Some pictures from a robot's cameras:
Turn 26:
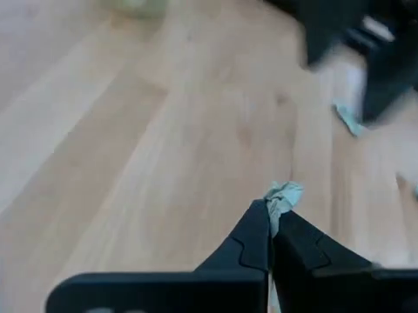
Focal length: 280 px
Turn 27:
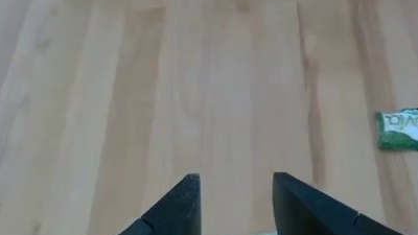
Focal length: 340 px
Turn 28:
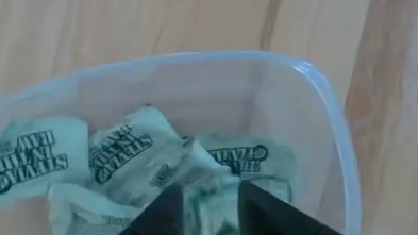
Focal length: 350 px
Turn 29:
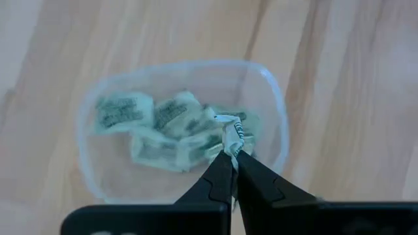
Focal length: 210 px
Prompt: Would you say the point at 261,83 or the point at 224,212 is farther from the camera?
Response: the point at 261,83

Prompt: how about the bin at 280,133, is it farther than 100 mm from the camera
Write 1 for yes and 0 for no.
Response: 1

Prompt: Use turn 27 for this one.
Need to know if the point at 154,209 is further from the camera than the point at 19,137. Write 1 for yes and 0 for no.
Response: 0

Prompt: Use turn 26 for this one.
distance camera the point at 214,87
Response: 302 mm

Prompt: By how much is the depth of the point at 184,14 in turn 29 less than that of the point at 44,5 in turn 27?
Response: 231 mm

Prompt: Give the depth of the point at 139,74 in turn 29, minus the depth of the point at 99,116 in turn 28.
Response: 32 mm

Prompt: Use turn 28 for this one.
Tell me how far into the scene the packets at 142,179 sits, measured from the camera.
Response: 140 mm

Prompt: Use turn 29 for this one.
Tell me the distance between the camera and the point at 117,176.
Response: 181 mm

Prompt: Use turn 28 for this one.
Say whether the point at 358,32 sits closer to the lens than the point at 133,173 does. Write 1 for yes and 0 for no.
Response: 0

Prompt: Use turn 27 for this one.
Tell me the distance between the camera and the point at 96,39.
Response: 377 mm

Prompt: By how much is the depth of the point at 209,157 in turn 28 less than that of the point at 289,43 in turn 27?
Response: 184 mm

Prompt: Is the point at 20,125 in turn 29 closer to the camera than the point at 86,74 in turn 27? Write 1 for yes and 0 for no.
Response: 1

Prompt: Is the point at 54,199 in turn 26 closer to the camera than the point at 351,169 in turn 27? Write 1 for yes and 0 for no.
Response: 1

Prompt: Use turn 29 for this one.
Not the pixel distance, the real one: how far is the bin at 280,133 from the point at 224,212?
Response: 172 mm

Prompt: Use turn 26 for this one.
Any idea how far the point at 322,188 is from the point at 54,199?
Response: 226 mm

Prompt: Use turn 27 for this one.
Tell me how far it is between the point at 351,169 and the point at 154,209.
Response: 216 mm

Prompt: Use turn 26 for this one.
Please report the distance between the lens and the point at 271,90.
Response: 332 mm

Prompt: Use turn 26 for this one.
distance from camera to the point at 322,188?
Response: 270 mm

